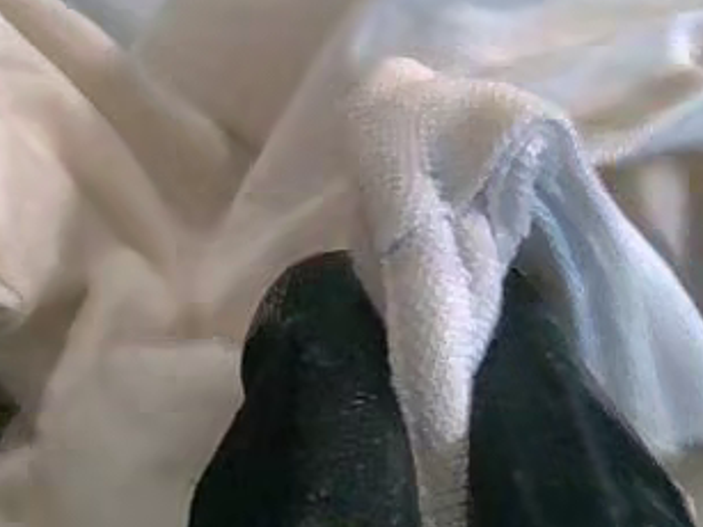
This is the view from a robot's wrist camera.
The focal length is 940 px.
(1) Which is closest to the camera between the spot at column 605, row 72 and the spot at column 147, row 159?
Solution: the spot at column 605, row 72
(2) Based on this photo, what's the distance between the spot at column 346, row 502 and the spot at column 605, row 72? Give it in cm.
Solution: 9.0 centimetres
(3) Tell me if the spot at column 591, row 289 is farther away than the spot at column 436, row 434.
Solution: yes
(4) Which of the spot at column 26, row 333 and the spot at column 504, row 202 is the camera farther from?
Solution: the spot at column 26, row 333
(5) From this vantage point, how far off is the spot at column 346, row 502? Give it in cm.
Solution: 6.1 centimetres
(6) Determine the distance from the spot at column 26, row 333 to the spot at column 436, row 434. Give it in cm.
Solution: 11.3 centimetres
